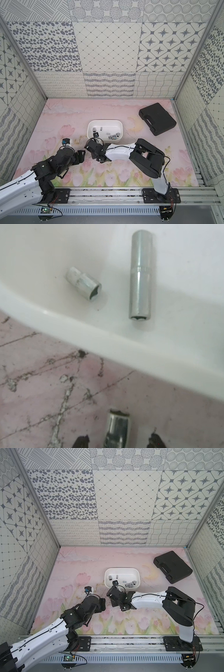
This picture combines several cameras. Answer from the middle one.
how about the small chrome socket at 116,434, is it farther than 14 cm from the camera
No
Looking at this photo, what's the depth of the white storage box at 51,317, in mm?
Looks like 49 mm.
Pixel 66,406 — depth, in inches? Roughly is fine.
It's about 4 in away.
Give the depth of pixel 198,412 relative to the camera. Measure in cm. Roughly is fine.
Around 11 cm.
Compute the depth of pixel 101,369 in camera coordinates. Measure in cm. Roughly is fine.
Somewhere near 11 cm.
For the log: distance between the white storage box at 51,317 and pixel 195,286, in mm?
It comes to 91 mm.
